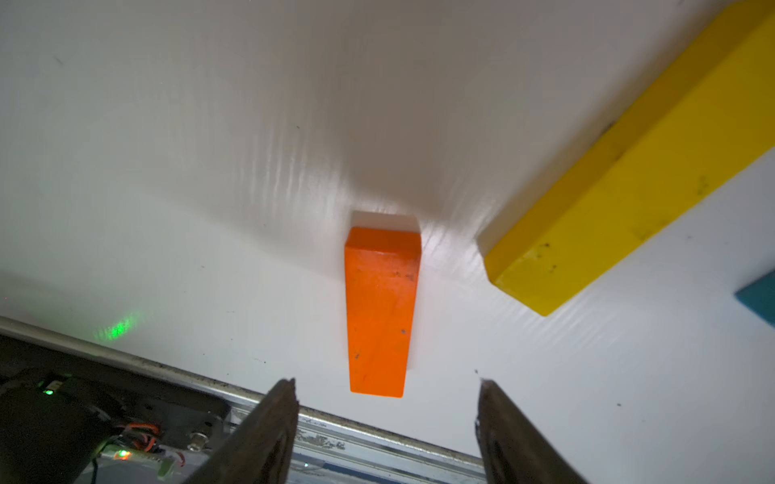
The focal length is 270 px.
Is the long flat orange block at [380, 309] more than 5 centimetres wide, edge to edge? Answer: no
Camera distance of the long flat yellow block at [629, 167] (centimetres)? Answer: 7.6
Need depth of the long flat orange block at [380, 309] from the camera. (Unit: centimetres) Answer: 11.2
